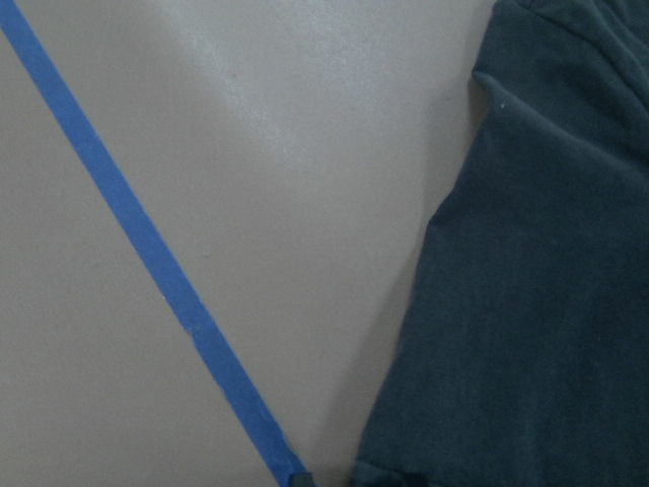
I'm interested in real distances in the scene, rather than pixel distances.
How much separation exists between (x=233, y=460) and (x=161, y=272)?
6.9cm

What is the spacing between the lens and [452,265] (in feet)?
0.593

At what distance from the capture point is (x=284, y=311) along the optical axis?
17.0 cm

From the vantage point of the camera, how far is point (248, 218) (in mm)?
178

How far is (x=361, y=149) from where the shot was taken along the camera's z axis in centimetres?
19.2

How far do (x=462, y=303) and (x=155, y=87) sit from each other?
5.79 inches

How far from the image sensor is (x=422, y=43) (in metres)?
0.210

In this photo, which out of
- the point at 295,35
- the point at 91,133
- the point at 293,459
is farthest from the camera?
the point at 295,35

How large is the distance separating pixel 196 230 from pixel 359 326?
7.0 centimetres

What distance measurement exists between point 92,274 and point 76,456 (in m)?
0.059

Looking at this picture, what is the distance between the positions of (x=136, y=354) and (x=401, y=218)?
108 mm

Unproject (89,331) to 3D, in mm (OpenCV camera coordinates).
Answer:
(-80, 29, 161)

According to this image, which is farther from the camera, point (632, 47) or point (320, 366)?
point (632, 47)

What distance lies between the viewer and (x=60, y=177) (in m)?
0.174

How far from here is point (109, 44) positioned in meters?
0.192

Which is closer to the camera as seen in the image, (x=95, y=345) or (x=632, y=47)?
(x=95, y=345)

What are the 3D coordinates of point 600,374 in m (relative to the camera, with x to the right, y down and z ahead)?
(0.102, 0.048, 0.174)

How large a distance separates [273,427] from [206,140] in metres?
0.110

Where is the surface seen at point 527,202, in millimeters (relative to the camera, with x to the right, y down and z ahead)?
(82, -18, 191)

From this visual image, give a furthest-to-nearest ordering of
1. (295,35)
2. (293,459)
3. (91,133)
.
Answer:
(295,35), (91,133), (293,459)

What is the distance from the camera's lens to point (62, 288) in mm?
163

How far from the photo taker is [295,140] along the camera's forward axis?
189mm
